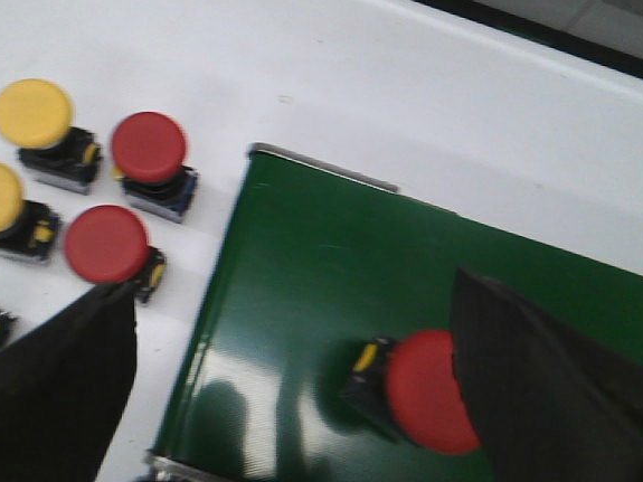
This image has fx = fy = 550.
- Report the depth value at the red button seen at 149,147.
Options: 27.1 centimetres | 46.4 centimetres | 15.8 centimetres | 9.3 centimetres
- 27.1 centimetres
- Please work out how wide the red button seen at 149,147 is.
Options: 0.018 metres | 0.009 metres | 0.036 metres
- 0.036 metres
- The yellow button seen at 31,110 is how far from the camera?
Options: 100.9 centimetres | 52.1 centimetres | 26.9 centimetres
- 26.9 centimetres
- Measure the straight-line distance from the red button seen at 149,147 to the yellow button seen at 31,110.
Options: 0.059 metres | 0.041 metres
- 0.059 metres
